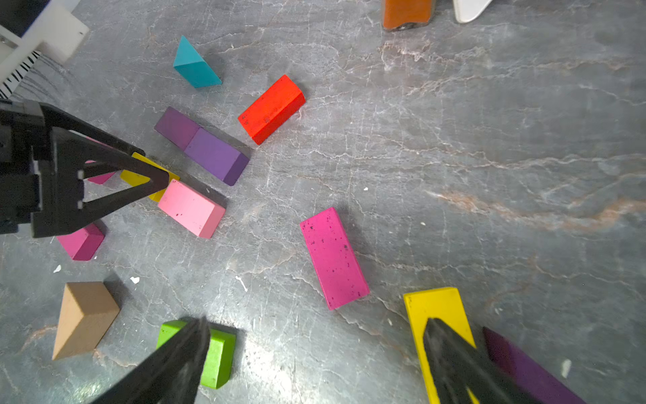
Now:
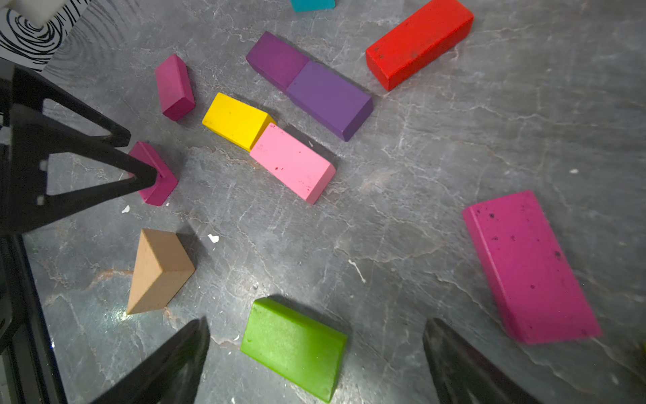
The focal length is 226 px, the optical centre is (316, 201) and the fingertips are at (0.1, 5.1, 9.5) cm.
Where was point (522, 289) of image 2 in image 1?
[328, 273]
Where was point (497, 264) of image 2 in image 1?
[315, 260]
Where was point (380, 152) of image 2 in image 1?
[255, 190]
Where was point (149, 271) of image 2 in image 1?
[71, 318]
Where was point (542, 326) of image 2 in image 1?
[338, 296]
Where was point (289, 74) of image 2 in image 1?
[186, 139]
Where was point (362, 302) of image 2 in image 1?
[245, 306]
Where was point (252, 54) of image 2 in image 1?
[158, 124]
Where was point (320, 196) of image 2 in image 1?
[215, 231]
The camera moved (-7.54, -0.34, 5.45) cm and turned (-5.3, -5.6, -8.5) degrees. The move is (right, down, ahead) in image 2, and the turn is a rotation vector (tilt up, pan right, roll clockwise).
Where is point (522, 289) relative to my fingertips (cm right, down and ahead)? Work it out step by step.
Same point in image 1: (328, 273)
Lens distortion: small
With the camera's turn undone = (328, 273) rotated by (5.3, 5.6, 8.5) degrees = (341, 254)
Shift in x = 341 - 522 = -181 px
Pixels from centre = 341 - 316 = 25 px
Depth = (focal length × move right - pixels from centre × move ahead) / shift = (226 × (-7.54) - 25 × 5.45) / (-181) = (-1704.04 - 136.25) / (-181) = -1840.29 / (-181) = 10.2 cm
Right of the camera ≈ 9.3 cm
Down from the camera ≈ 3.7 cm
From the fingertips = (right, down, depth) - fingertips = (9.3, 3.7, 10.2) - (0.1, 5.1, 9.5) = (9.2, -1.4, 0.7) cm
Between the fingers? no
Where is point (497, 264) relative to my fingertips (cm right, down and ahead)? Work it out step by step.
Same point in image 1: (315, 260)
Lens distortion: small
With the camera's turn undone = (315, 260) rotated by (5.3, 5.6, 8.5) degrees = (330, 239)
Shift in x = 330 - 497 = -167 px
Pixels from centre = 330 - 316 = 14 px
Depth = (focal length × move right - pixels from centre × move ahead) / shift = (226 × (-7.54) - 14 × 5.45) / (-167) = (-1704.04 - 76.3) / (-167) = -1780.34 / (-167) = 10.7 cm
Right of the camera ≈ 8.6 cm
Down from the camera ≈ 2.8 cm
From the fingertips = (right, down, depth) - fingertips = (8.6, 2.8, 10.7) - (0.1, 5.1, 9.5) = (8.5, -2.3, 1.2) cm
Between the fingers? no
